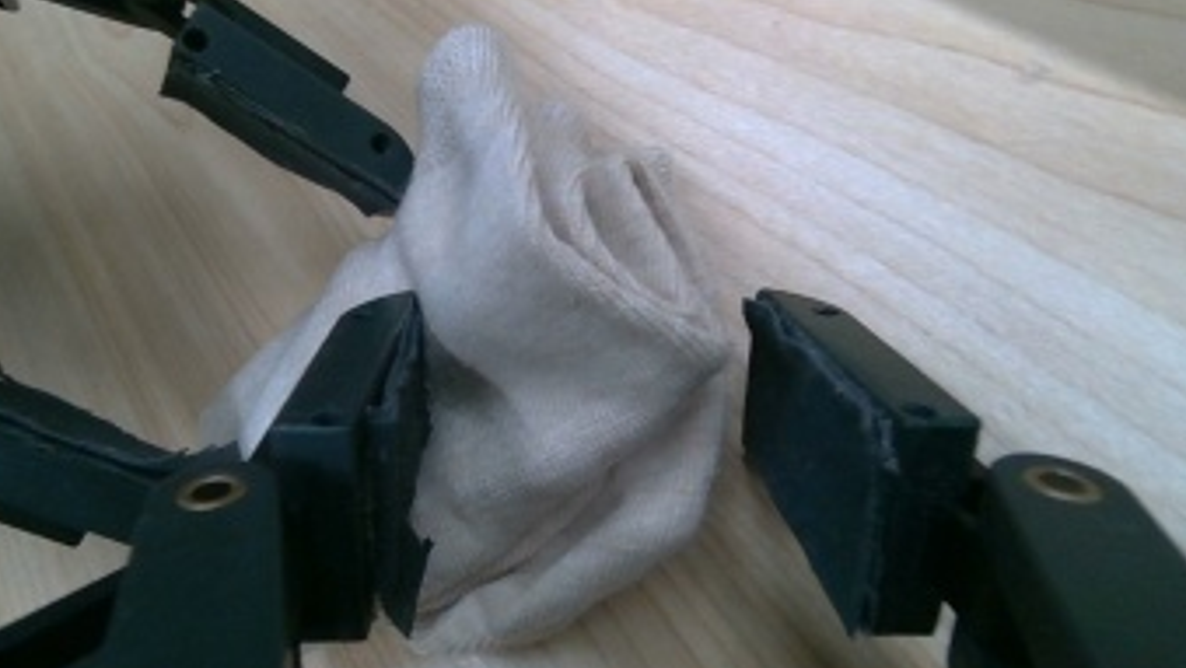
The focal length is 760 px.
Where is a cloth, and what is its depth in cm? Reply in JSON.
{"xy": [533, 243], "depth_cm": 7.5}
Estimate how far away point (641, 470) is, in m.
0.088
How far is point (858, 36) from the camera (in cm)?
12.8
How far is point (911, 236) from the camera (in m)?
0.112
